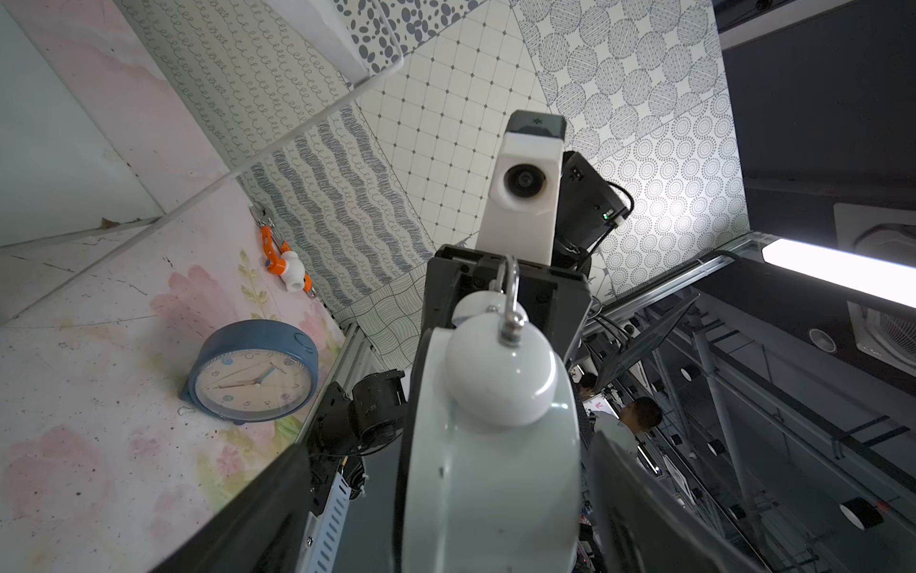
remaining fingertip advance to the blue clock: 210 millimetres.
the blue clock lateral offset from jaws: Left 221 millimetres.
